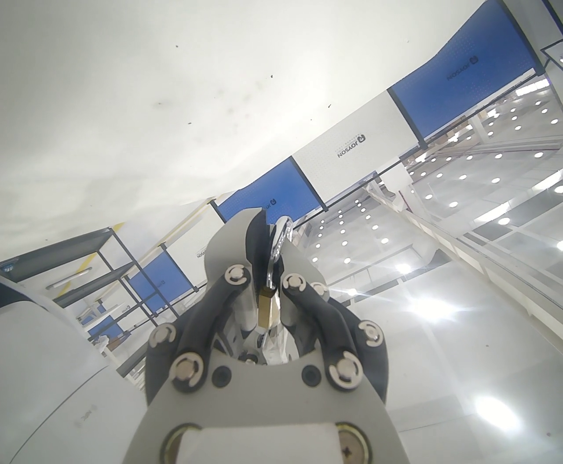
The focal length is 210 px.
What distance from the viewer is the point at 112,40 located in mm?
73

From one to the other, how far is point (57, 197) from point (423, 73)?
3.46 meters

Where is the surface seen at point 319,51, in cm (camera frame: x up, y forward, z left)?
(15.3, 17.1, -4.0)

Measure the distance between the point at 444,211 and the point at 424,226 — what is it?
26.40 inches

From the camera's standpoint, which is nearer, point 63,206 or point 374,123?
point 63,206

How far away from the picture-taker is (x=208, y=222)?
3.88 m

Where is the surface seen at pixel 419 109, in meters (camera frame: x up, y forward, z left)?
(1.494, 2.445, -1.781)

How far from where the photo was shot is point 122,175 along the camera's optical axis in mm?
168

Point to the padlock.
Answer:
[264,307]

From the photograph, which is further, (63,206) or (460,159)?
(460,159)

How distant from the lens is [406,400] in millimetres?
4755

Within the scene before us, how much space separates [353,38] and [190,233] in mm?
4217

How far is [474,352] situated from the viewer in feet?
13.24

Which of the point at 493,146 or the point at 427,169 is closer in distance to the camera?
the point at 493,146

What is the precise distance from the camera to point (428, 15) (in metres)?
0.22

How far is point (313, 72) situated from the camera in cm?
20.1

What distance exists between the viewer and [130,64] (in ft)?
0.28

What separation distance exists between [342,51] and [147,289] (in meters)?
5.50
